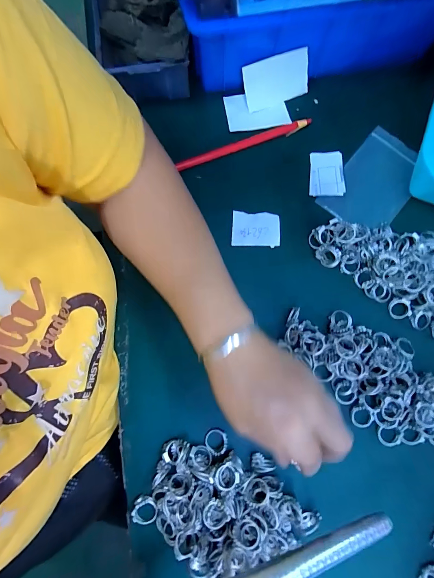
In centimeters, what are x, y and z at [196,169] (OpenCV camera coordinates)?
(-2.4, -13.8, 34.8)

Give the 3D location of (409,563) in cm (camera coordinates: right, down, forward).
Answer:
(18.1, 25.9, 28.4)

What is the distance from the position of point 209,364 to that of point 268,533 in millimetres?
162

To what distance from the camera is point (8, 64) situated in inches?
5.18

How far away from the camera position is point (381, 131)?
1.154ft

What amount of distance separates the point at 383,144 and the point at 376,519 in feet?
1.203

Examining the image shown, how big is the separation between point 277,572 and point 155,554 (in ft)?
0.474

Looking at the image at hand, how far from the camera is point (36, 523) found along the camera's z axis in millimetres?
203

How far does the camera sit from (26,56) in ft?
0.456

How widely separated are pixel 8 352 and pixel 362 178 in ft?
1.228

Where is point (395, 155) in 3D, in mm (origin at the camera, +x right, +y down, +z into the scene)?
(207, -155, 350)

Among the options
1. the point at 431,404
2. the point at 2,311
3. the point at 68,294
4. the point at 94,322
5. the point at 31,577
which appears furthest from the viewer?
the point at 31,577

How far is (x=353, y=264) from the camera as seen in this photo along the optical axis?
0.321m

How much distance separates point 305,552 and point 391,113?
1.422ft

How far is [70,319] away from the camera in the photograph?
0.189 metres

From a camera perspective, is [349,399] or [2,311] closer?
[2,311]

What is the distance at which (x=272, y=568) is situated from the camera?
0.194 meters

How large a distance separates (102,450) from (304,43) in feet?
1.604

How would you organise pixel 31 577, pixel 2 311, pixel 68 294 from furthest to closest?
pixel 31 577, pixel 68 294, pixel 2 311

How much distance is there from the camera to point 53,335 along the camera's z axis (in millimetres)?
182

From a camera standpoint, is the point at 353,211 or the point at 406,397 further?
the point at 353,211

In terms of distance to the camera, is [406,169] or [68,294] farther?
[406,169]

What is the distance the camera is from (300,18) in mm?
293
